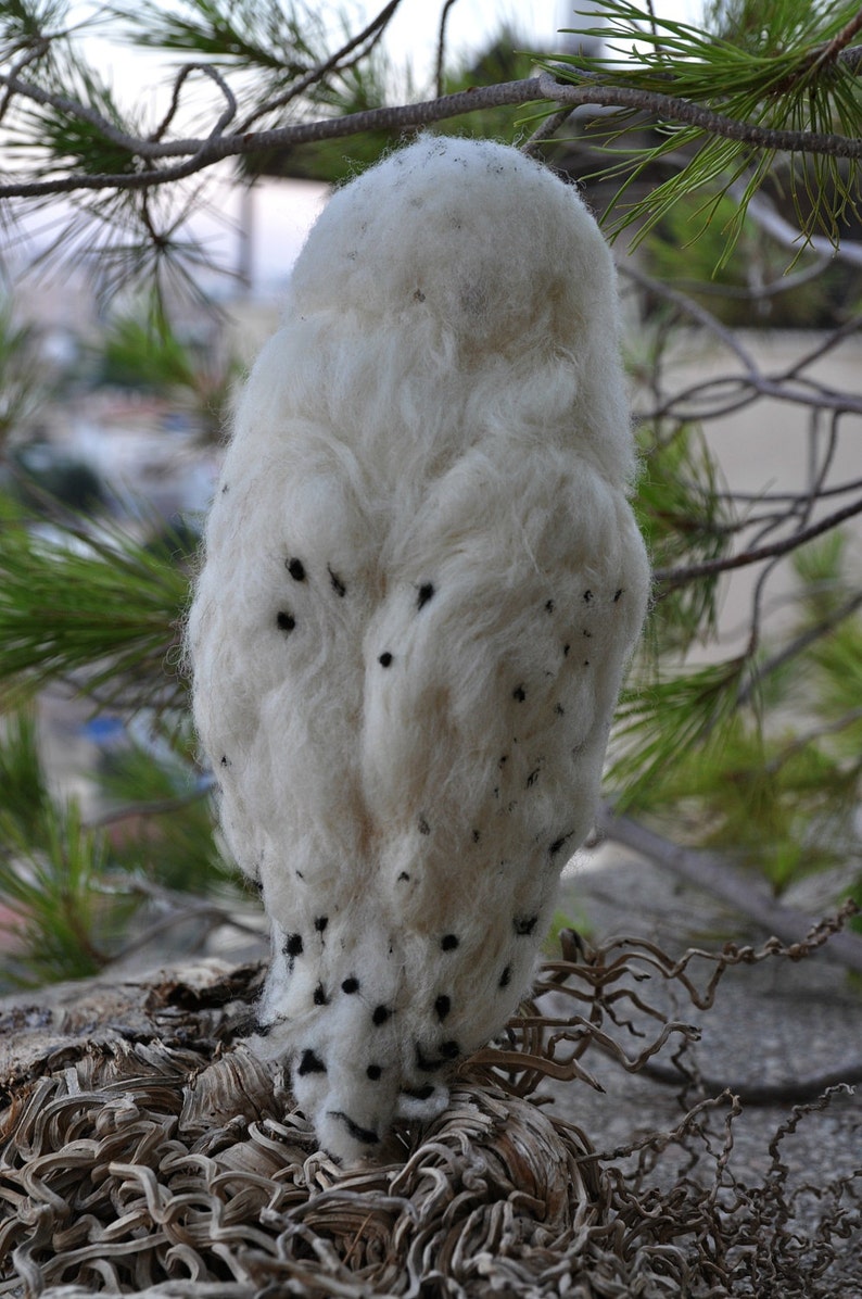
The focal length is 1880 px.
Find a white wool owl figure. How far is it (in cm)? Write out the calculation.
Location: (422, 620)
Edges: (359, 1158), (469, 144)
Size in pixels = √((469 - 359)² + (1158 - 144)²) = 1020 px
Real size ≈ 26.5 cm
Distance from the camera = focal length × real size / size in pixels = 1880 × 26.5 / 1020 = 48.8 cm
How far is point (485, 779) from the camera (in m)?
0.48
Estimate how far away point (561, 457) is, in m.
0.48
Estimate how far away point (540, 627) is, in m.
0.48
